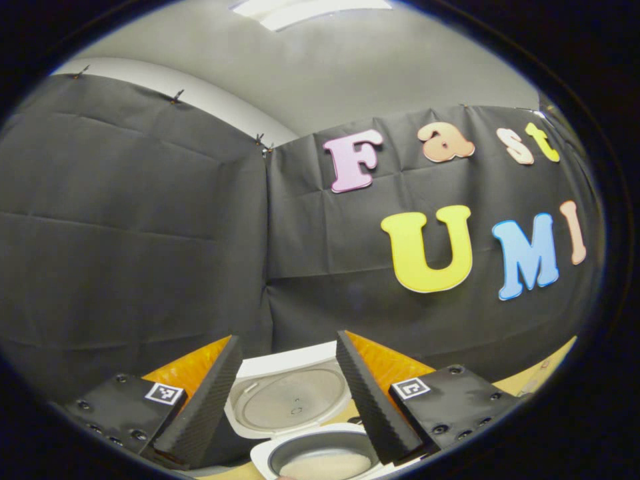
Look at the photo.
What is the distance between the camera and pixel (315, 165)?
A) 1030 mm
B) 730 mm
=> A
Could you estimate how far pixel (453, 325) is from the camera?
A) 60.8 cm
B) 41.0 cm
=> A
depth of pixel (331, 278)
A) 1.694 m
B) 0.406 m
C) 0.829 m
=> C
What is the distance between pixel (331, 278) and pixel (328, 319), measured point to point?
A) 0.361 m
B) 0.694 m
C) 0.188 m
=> C
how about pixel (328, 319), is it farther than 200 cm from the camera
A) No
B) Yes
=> A
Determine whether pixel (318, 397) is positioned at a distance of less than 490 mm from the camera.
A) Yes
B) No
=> A
